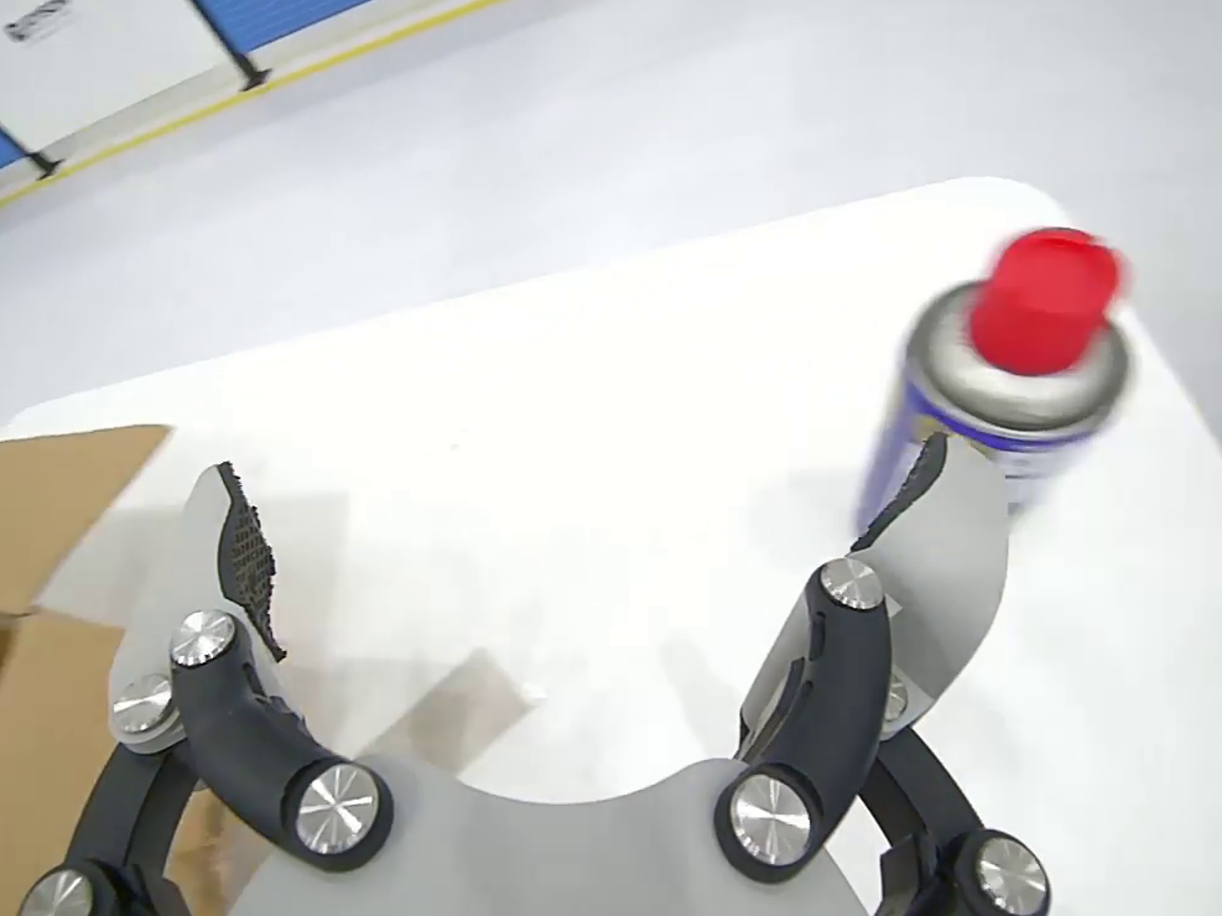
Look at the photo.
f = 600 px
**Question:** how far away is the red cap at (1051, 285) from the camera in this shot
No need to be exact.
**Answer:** About 15 centimeters.

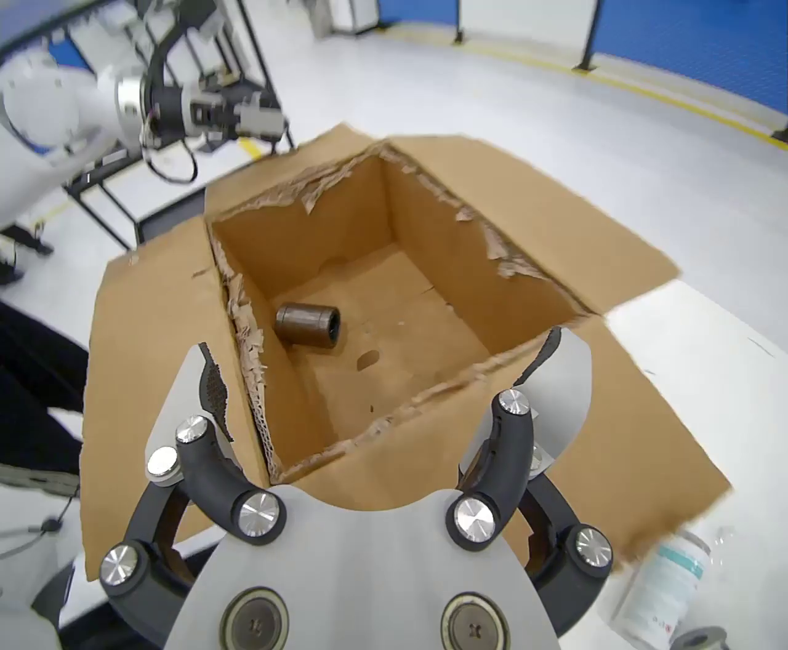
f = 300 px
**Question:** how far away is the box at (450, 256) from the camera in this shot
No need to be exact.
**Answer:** About 33 centimeters.

